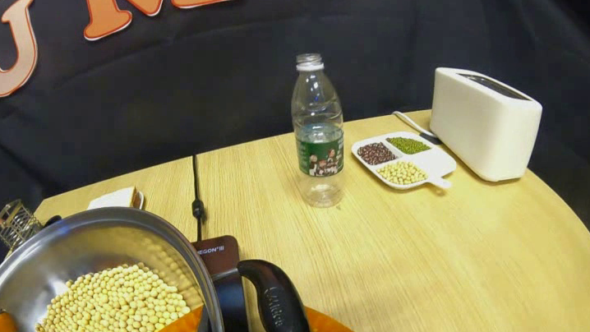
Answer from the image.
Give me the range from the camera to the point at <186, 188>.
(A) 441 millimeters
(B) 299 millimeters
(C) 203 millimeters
(A)

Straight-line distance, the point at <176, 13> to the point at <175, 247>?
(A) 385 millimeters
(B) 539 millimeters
(B)

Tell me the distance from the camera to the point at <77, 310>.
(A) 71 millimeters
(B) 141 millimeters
(B)

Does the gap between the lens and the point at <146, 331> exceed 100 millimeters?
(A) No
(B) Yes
(B)

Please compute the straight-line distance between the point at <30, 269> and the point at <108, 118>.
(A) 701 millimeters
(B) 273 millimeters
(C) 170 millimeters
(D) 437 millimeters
(D)

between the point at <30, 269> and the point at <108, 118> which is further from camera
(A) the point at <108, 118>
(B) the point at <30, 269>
(A)

